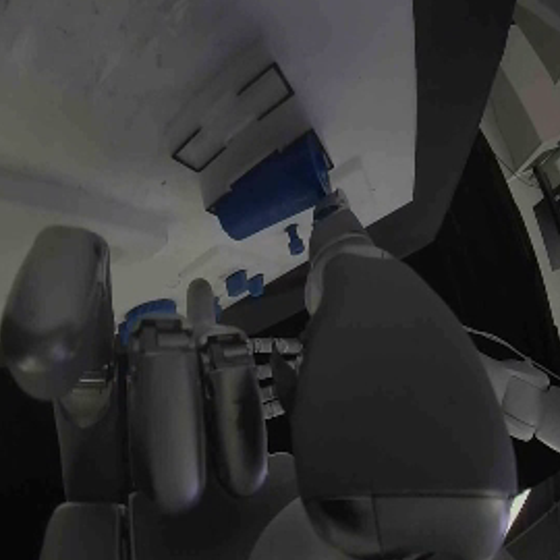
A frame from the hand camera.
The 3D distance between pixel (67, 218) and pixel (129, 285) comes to 12 cm.
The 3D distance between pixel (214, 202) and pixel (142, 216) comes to 5 cm.
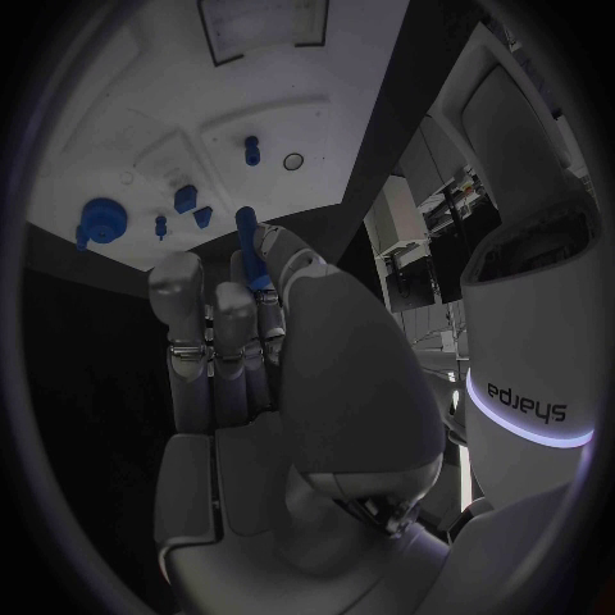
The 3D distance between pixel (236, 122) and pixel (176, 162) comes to 6 cm.
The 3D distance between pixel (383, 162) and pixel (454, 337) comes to 279 cm.
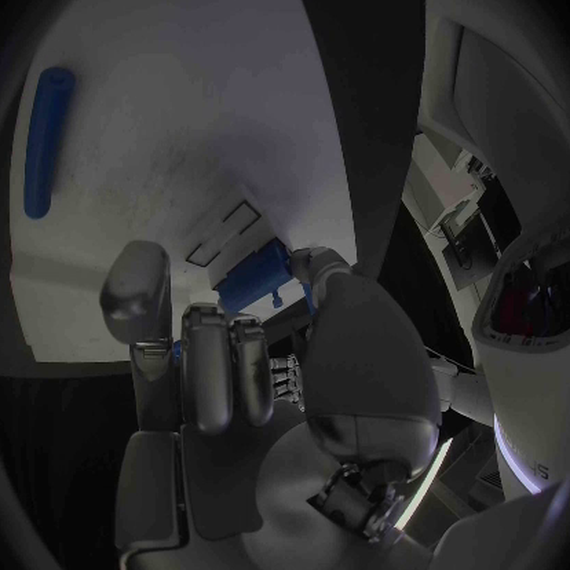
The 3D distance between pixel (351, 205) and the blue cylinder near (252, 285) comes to 12 cm.
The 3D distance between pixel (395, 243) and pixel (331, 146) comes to 137 cm.
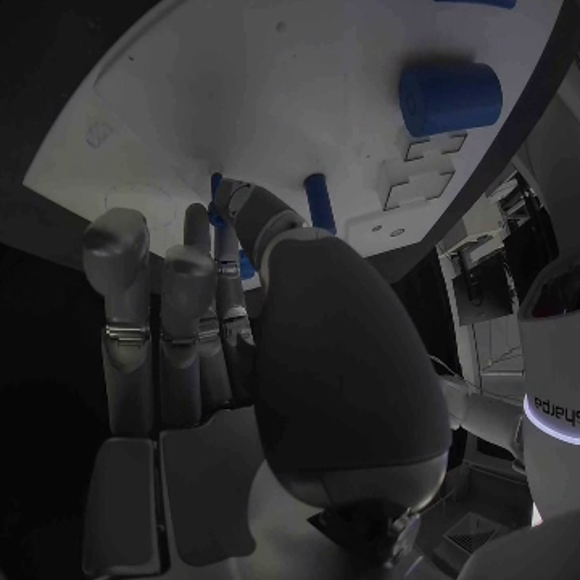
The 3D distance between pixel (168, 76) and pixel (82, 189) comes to 11 cm.
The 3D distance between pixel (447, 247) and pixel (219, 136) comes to 174 cm.
